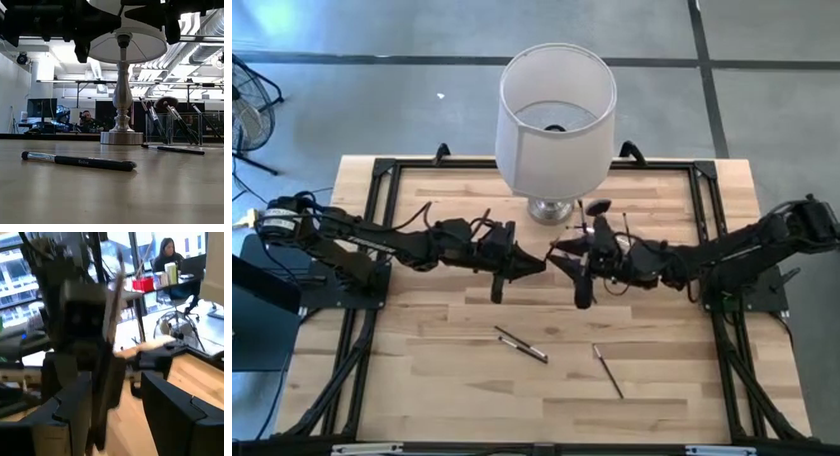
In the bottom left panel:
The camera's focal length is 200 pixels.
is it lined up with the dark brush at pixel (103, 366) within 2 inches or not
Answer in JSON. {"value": true}
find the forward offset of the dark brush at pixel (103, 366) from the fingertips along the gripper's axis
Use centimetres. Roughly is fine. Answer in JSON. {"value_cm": 6}
